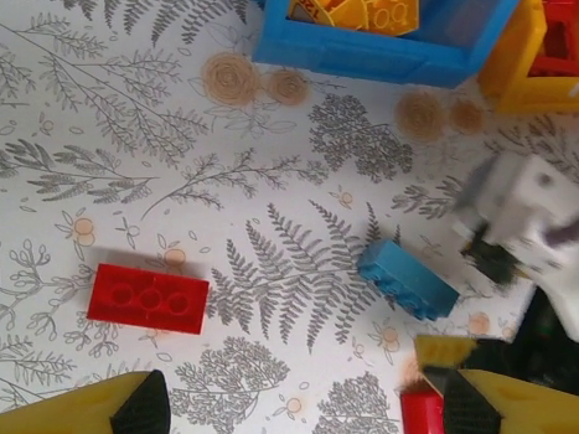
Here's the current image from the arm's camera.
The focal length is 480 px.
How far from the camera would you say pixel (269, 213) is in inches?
12.9
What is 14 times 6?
14 times 6 is 84.
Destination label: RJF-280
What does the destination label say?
RJF-280
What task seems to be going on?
Toy bricks seem to be getting sorted into bins by color.
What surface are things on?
A white surface with a botanical print
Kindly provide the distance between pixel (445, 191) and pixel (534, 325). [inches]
6.3
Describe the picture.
Red and blue toy bricks lie on a plant-patterned surface, with blue and yellow-orange containers of bricks at the top and parts of a gripper at the edges.
